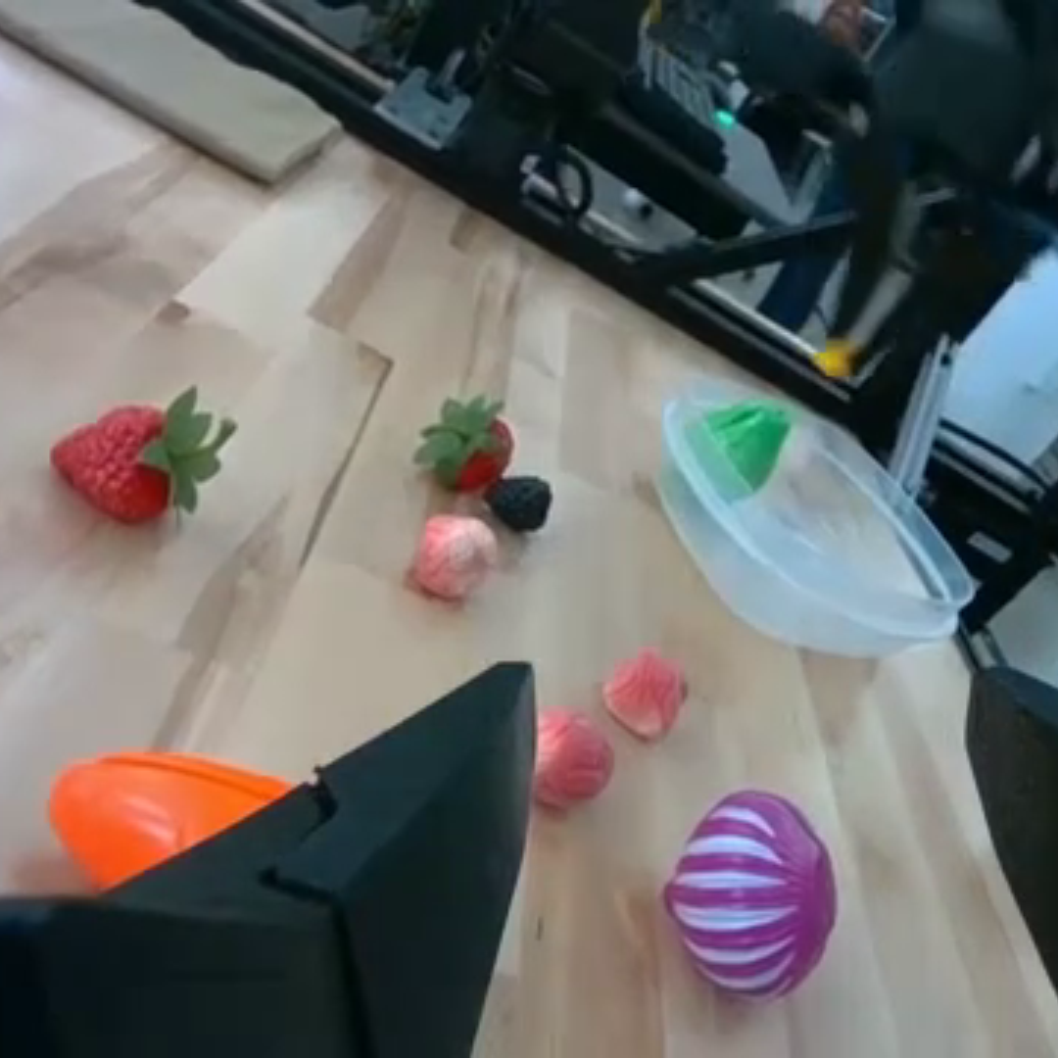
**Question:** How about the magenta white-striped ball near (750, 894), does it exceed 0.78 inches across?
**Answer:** yes

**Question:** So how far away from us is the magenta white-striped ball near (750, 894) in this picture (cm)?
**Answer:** around 26.3 centimeters

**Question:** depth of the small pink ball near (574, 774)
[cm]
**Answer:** around 29.1 centimeters

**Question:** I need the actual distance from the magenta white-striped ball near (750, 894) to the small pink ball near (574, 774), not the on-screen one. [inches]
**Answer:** around 2.5 inches

